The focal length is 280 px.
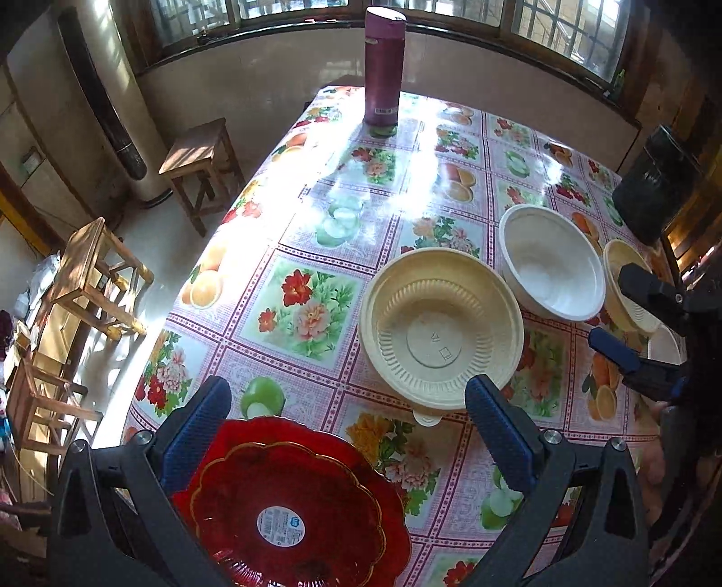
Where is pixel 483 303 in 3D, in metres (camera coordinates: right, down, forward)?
(0.132, 0.007, 0.248)

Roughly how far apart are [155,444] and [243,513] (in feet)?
0.65

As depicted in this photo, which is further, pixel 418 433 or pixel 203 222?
pixel 203 222

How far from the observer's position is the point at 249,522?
176 mm

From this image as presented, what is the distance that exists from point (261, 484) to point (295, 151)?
0.43 m

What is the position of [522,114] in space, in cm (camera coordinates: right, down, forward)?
(75.7, -78.6, 83.1)

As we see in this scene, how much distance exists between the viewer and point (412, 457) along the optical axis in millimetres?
206

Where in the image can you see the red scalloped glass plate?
[293, 506]

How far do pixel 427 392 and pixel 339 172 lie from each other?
306 mm

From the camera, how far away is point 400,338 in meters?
0.26

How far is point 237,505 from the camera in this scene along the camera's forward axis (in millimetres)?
183

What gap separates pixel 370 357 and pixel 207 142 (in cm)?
118.2

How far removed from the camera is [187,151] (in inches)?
36.78

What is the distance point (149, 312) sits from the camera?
111.5cm

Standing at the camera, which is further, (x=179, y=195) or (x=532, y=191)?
(x=179, y=195)

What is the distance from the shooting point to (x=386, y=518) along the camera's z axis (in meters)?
0.16

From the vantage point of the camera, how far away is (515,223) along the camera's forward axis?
26.5 centimetres

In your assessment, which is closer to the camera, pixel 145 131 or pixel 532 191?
pixel 532 191
